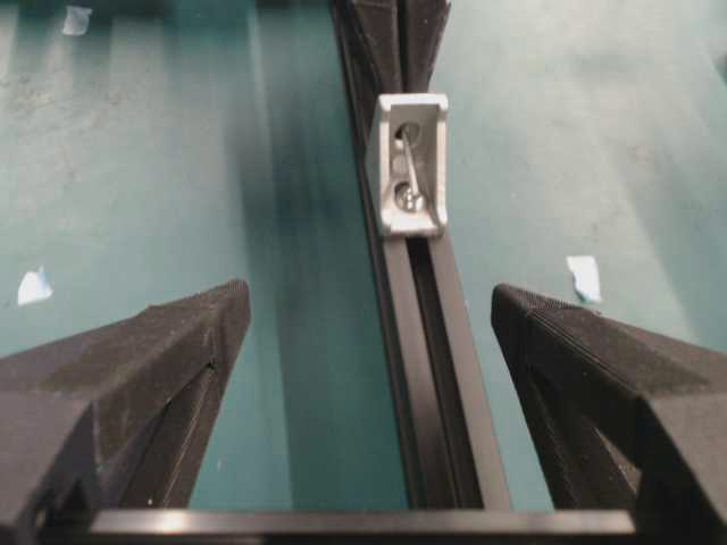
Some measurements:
Input: In this image, which is closer: pixel x=708, y=187 or pixel x=52, y=298?
Output: pixel x=52, y=298
Input: In this image, which is closer: pixel x=483, y=266 or pixel x=641, y=72?
Output: pixel x=483, y=266
Input: In this image, which is closer: pixel x=256, y=33 or pixel x=370, y=332?
Output: pixel x=370, y=332
Input: How far from the camera would you say pixel x=516, y=241 is?
Output: about 254mm
Input: Find the real distance, not the image one, between pixel x=370, y=332 and pixel x=52, y=298.
Output: about 97mm
Input: What is the Euclidean distance between pixel x=641, y=72 and pixel x=483, y=266?
Output: about 137mm
